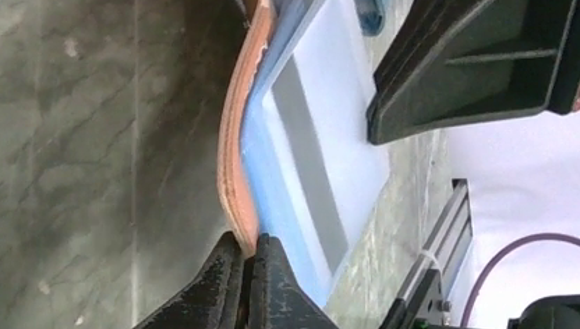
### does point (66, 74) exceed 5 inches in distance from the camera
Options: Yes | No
Yes

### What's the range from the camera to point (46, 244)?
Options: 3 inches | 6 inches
6 inches

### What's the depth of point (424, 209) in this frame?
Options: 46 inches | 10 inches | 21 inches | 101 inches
21 inches

